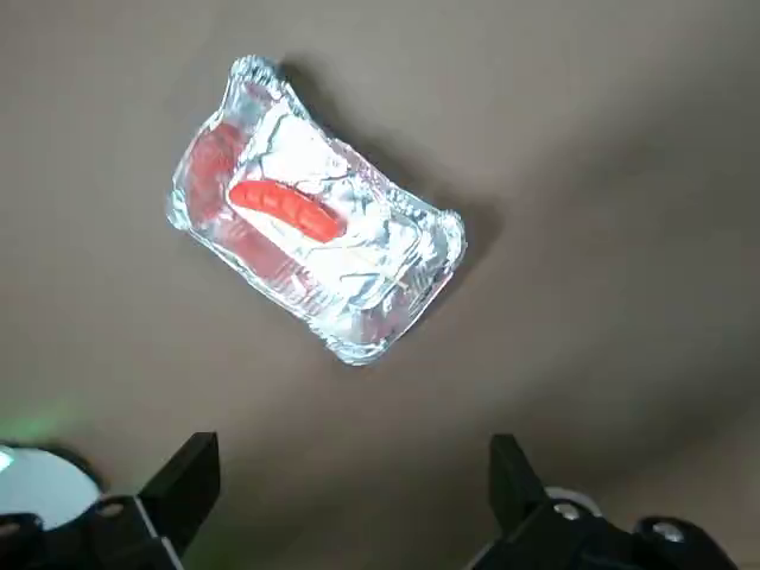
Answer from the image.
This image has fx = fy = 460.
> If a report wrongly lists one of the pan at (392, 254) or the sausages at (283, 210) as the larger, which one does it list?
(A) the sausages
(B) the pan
A
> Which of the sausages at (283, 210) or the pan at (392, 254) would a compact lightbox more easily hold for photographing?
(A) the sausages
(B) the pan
A
